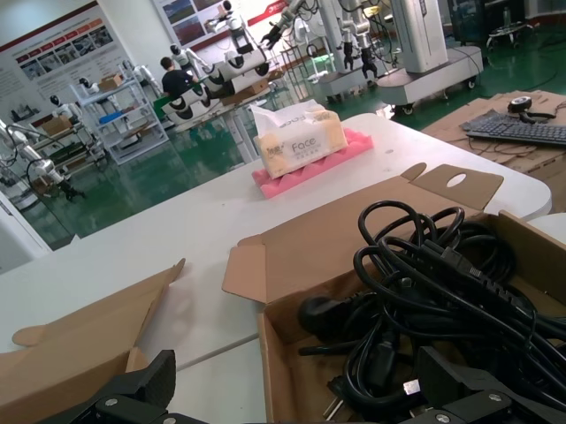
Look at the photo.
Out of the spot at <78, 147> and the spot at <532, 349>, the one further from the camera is the spot at <78, 147>.
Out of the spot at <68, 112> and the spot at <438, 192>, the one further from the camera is the spot at <68, 112>.
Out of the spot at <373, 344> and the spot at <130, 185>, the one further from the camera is the spot at <130, 185>.
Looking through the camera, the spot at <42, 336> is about 54 cm away.
